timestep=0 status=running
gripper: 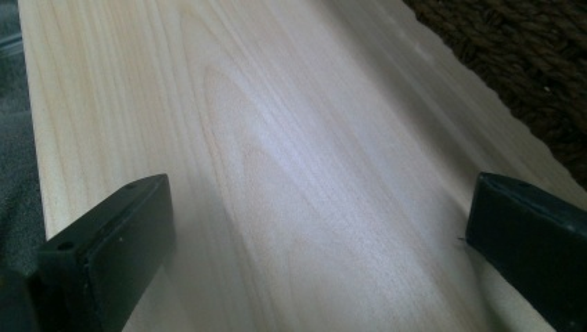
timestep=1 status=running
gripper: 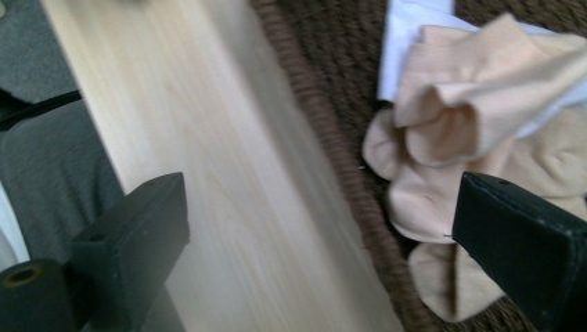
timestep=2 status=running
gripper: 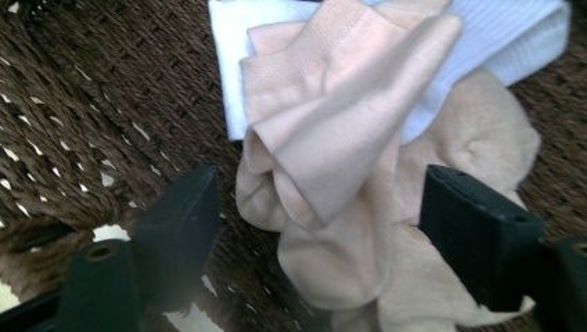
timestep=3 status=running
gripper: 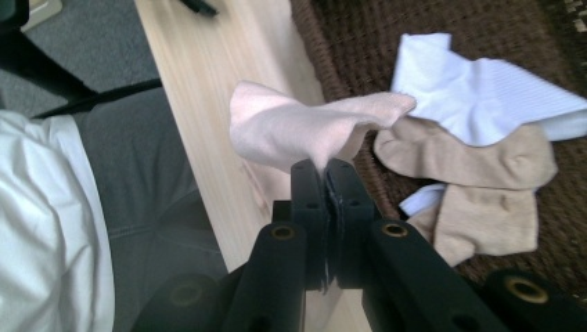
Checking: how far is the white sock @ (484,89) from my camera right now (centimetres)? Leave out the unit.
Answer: 29.1
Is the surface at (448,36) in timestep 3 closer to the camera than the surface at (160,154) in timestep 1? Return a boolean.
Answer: false
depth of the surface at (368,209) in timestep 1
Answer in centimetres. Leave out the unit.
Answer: 13.2
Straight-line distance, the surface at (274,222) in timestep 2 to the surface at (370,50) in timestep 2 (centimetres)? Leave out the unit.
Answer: 10.3
